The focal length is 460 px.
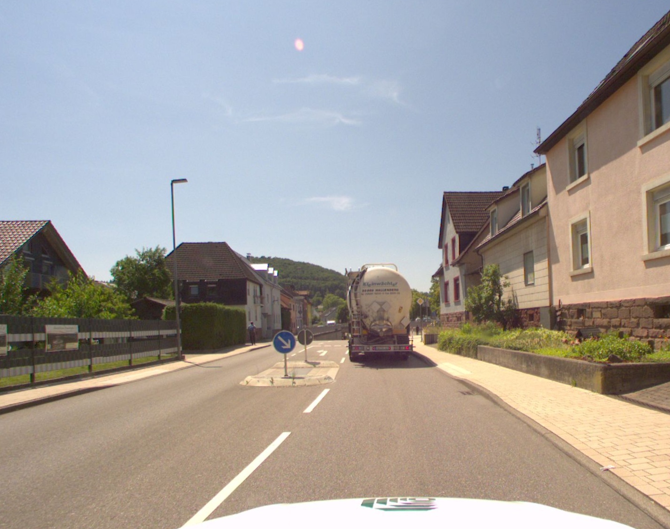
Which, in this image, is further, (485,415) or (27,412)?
(27,412)

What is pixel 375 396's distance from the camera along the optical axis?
9.32 metres

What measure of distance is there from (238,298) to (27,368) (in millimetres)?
38682

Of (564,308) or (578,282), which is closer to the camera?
(578,282)

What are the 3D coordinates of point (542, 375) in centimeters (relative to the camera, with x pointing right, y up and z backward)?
(498, -260, -1017)

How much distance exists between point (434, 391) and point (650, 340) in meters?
5.70

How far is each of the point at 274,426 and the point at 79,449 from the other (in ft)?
8.01

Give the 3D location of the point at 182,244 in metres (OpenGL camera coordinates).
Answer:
(-17.00, 1.91, -55.90)

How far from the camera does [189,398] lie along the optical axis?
32.3 feet

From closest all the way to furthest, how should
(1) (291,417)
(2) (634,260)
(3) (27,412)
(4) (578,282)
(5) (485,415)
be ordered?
(5) (485,415) < (1) (291,417) < (3) (27,412) < (2) (634,260) < (4) (578,282)

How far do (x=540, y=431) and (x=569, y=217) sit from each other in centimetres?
1118

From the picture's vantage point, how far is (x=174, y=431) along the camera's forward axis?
21.9ft

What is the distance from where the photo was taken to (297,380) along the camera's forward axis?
1167 cm

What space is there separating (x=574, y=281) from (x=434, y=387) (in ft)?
23.7

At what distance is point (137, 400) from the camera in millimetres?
9896

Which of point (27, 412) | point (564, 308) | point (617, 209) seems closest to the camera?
point (27, 412)

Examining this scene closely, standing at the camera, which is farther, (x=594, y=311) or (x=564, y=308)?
(x=564, y=308)

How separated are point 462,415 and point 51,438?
597 centimetres

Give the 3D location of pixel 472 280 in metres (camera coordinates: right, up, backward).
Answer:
(9.01, -1.01, -28.77)

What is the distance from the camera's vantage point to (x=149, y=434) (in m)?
6.58

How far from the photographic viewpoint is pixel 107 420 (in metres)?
7.80

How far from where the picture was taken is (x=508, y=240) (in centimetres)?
2066

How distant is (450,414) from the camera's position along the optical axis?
714 cm
